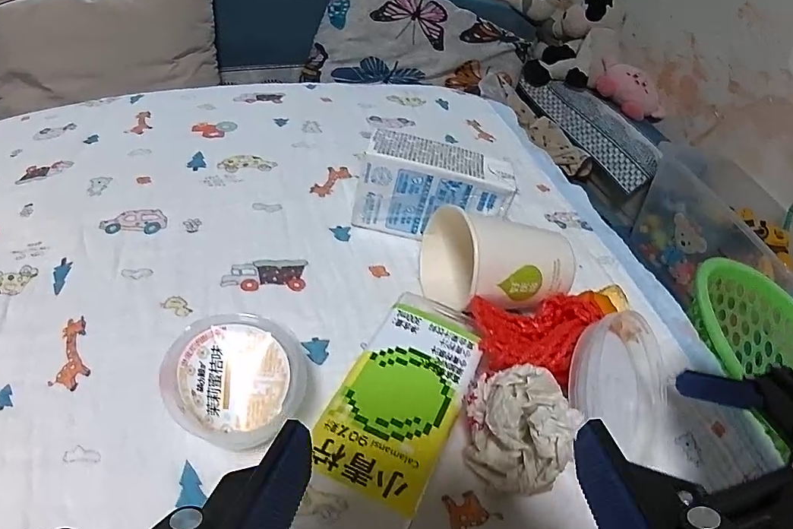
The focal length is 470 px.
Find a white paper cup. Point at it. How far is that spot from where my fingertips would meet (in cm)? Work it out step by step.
Where the fingertips would meet: pixel (439, 429), depth ~ 13.1 cm
White paper cup: pixel (515, 265), depth ~ 26.9 cm
Ahead = object depth - fingertip depth = 26.9 - 13.1 = 13.8 cm
Right of the fingertips ~ 4.4 cm
Down from the fingertips ~ -5.9 cm
Total distance = sqrt(ahead**2 + right**2 + down**2) = sqrt(13.8**2 + 4.4**2 + (-5.9)**2) = 15.6 cm
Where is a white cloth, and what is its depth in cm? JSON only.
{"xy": [523, 422], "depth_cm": 20.2}
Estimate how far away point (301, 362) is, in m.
0.23
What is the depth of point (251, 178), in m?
0.35
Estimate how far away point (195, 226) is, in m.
0.30
